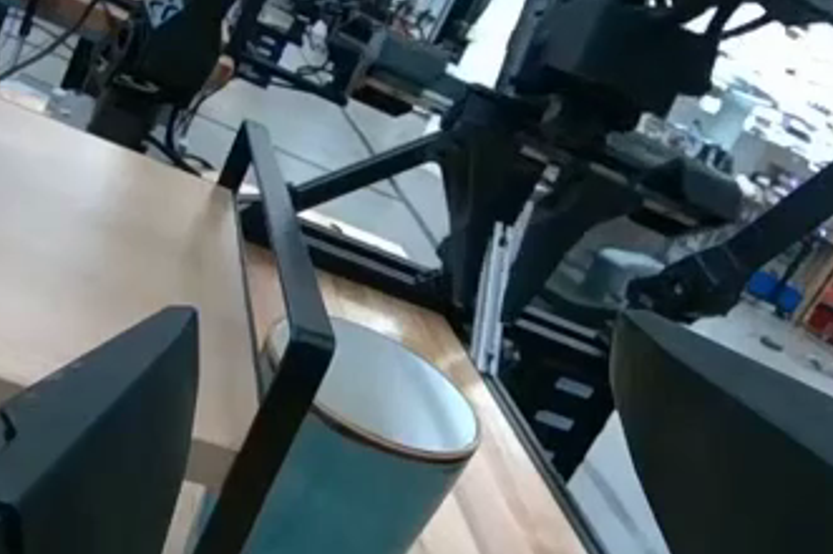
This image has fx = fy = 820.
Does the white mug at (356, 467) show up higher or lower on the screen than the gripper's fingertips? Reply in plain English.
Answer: The white mug at (356, 467) is lower in the 2D image.
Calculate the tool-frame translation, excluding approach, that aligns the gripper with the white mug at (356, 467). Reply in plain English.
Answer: The alignment correction needed for the white mug at (356, 467) in gripper coordinates is 0.3 in left and 5.2 in down.
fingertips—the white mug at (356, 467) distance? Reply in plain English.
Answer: Right now, the white mug at (356, 467) is 7.8 in from the gripper tips.
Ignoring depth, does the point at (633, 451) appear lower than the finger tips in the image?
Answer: Yes.
